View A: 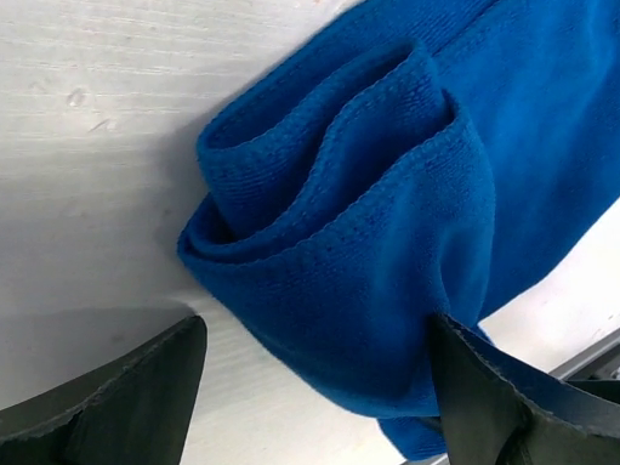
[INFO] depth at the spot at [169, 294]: 14.2 cm
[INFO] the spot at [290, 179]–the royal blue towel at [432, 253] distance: 4.8 cm
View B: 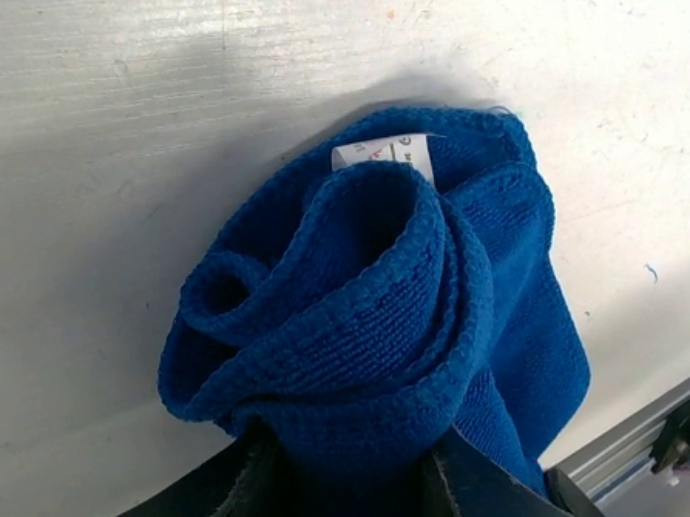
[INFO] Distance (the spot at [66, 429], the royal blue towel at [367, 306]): 8.3 cm
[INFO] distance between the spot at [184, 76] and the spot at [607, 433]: 35.0 cm
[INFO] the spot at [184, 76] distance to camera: 11.3 cm
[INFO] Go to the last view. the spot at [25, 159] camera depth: 10.6 cm
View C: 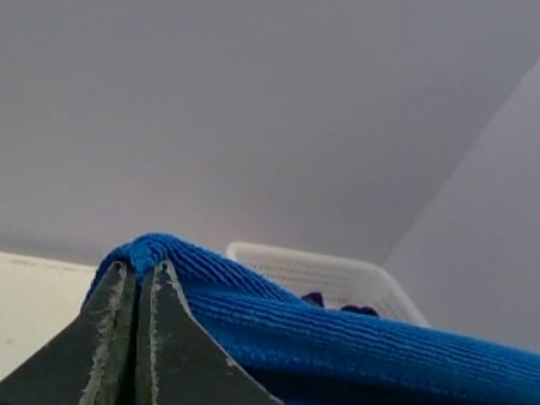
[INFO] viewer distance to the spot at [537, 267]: 104.2 cm
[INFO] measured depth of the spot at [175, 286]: 12.5 cm
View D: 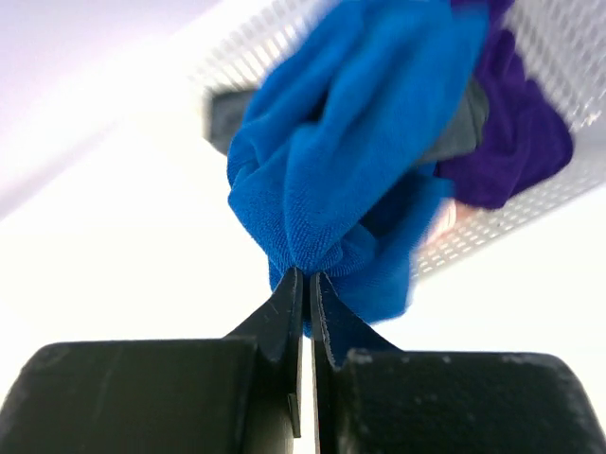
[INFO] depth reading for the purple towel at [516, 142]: 29.2 cm
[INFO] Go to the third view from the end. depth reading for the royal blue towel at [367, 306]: 10.0 cm
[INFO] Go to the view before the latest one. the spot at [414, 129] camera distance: 106.7 cm
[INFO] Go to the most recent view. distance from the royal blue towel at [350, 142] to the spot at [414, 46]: 5.8 cm
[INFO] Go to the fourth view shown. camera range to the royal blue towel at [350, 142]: 15.6 cm
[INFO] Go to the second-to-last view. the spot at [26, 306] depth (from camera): 84.2 cm
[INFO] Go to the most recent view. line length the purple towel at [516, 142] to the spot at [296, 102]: 21.1 cm
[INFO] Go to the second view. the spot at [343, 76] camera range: 13.0 cm
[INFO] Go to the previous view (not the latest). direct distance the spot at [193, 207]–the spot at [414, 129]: 36.5 cm
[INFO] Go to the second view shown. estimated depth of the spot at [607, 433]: 36.4 cm
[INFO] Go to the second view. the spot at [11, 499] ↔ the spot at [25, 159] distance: 8.2 cm
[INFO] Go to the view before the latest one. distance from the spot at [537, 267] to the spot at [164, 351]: 103.4 cm
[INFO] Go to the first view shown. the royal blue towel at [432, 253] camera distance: 13.6 cm
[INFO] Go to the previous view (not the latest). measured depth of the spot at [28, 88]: 77.4 cm
